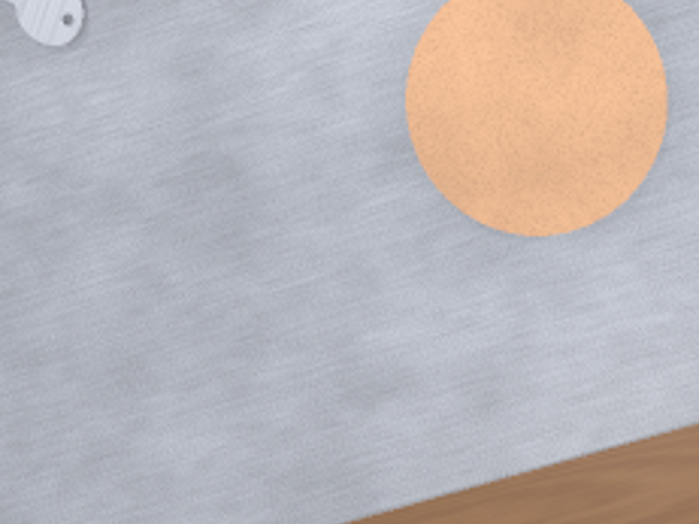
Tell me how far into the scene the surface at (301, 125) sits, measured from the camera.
about 33.7 cm
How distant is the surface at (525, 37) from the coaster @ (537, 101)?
about 2.1 cm
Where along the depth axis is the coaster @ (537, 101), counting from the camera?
about 31.1 cm
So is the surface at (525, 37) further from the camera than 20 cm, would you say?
yes
